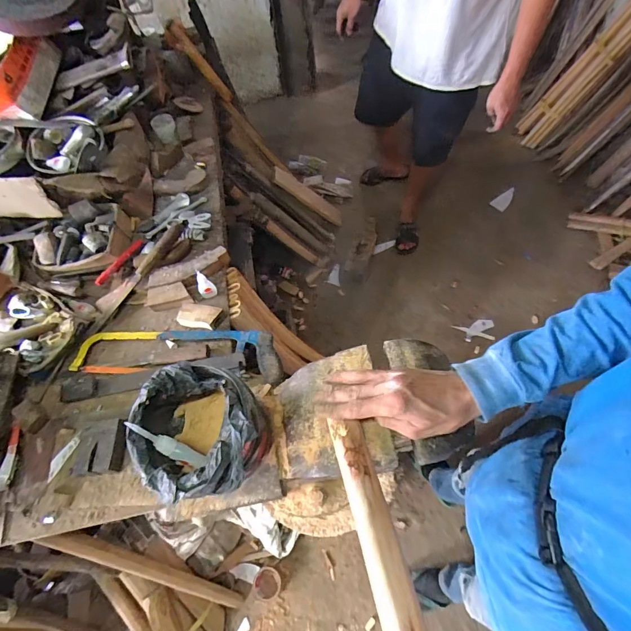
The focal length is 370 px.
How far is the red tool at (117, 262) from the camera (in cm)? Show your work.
Edges: (96, 285), (144, 239)
Actual size across the line of sight ≈ 15.5 cm
Size in pixels = √((144 - 96)² + (285 - 239)²) = 66 px
Depth = focal length · actual size / size in pixels = 370 · 15.5 / 66 = 86.9 cm
